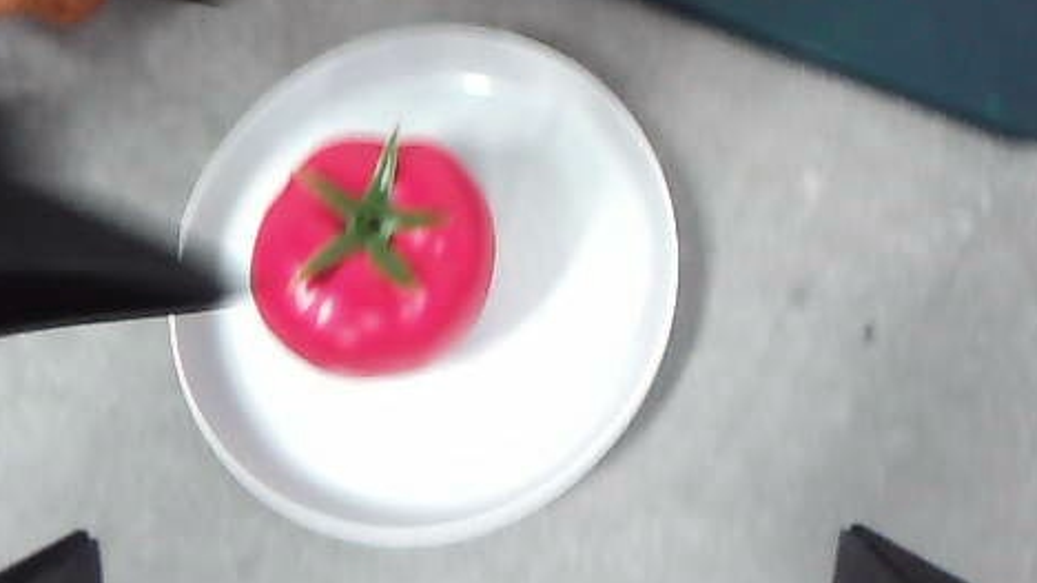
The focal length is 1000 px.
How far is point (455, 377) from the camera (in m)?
0.352
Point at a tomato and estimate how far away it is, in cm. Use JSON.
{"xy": [373, 251], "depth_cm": 31.4}
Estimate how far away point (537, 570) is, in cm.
33.2
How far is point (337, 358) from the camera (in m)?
0.322
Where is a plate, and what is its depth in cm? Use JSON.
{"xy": [446, 451], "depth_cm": 34.6}
